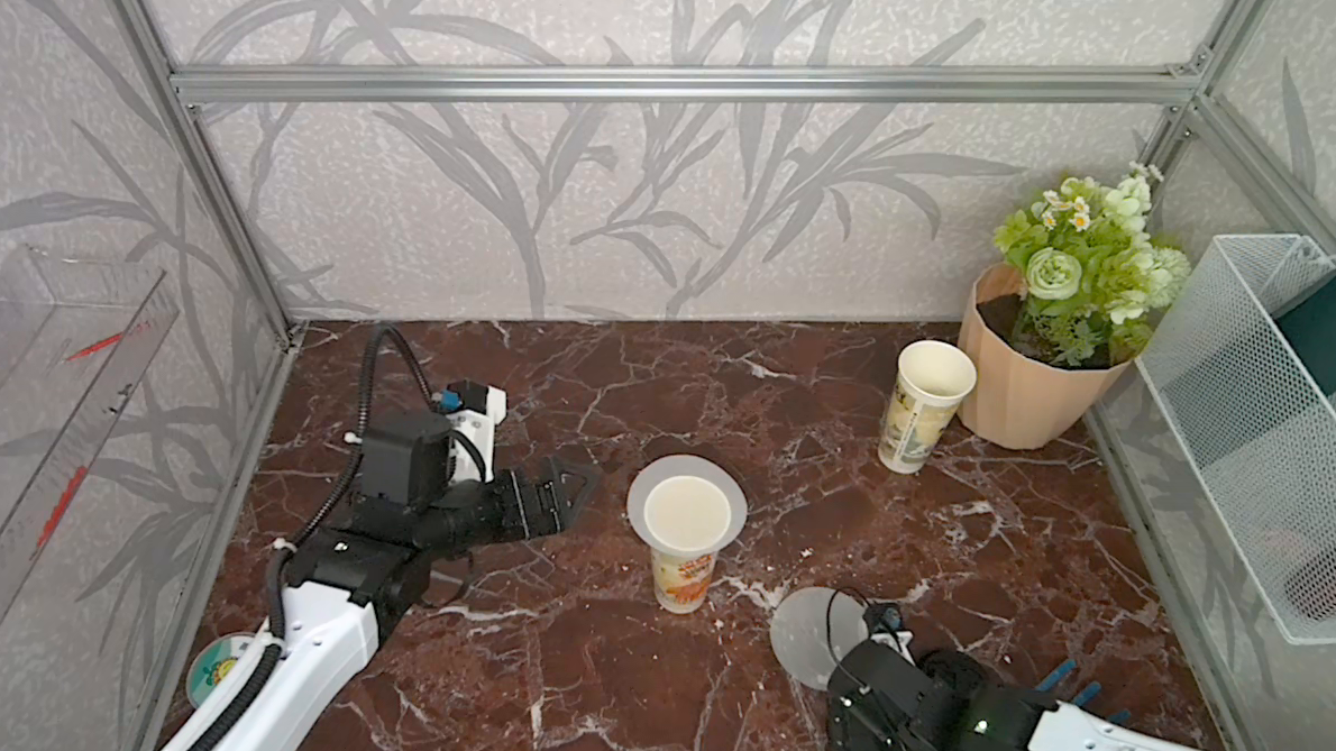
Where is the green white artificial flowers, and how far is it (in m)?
(1095, 274), 0.879 m
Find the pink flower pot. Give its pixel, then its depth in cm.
(1010, 395), 99.3 cm
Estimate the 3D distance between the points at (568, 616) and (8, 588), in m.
0.521
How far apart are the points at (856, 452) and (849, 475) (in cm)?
3.9
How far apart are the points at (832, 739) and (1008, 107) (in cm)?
76.4
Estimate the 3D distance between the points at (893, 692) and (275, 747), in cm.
44.6
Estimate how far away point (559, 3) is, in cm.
91.5
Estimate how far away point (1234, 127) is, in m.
0.916
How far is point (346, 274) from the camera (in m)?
1.204
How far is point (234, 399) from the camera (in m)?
1.156
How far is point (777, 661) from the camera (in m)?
0.906
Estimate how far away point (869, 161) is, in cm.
107.0
